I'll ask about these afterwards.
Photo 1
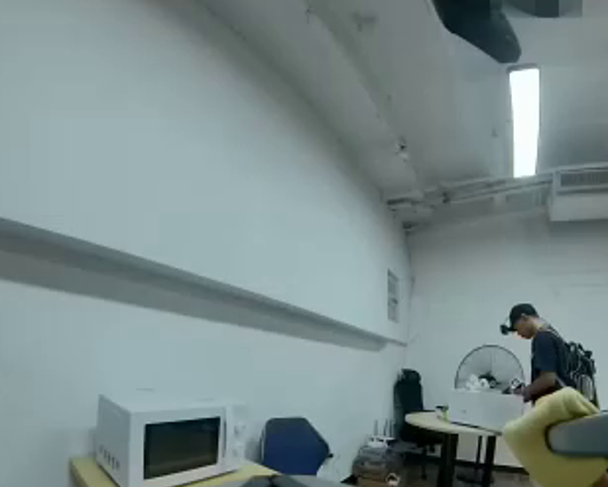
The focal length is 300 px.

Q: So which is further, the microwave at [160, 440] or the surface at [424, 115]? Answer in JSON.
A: {"result": "surface at [424, 115]"}
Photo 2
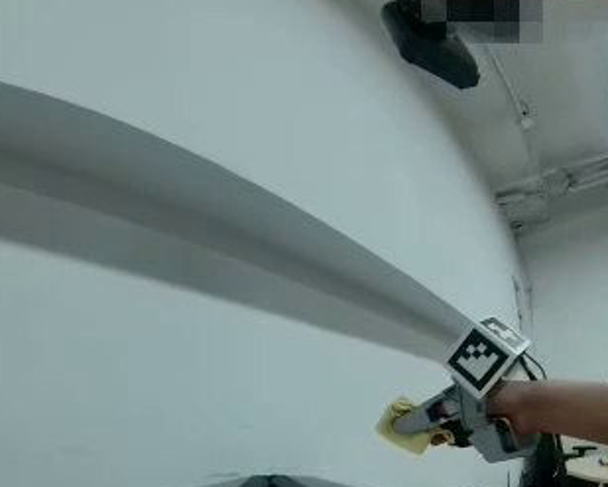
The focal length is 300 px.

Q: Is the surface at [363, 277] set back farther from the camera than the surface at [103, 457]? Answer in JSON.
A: {"result": true}
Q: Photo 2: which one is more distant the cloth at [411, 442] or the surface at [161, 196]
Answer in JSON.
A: {"result": "surface at [161, 196]"}
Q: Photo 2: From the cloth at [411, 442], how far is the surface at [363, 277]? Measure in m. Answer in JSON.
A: {"result_m": 0.55}
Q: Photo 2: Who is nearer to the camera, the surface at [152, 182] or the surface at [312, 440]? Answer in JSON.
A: {"result": "surface at [152, 182]"}
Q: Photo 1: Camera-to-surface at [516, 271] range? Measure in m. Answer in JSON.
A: {"result_m": 3.39}
